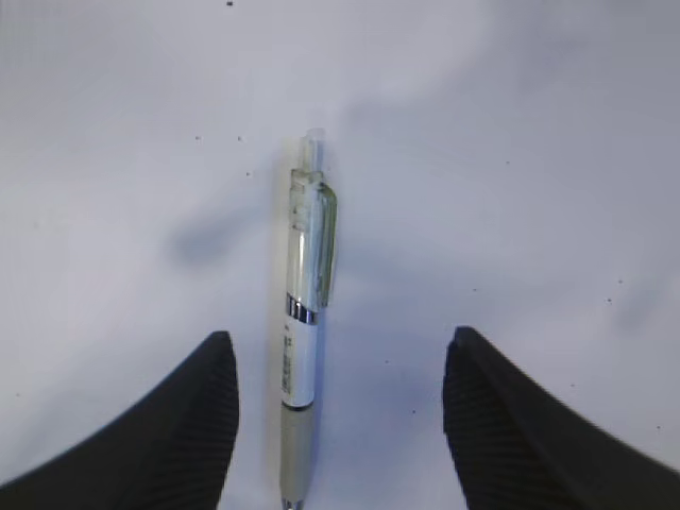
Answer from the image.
Estimate how far the point at (14, 468) lies from the point at (81, 92) in the physical scene.
A) 0.14 meters B) 0.07 meters
A) 0.14 meters

Tell me how far into the scene the point at (418, 398) sits, measured from the camera.
A) 0.20 meters B) 0.07 meters C) 0.04 meters D) 0.12 meters
A) 0.20 meters

What's the depth of the point at (227, 451) in this frame?
A) 0.24 meters B) 0.11 meters
B) 0.11 meters

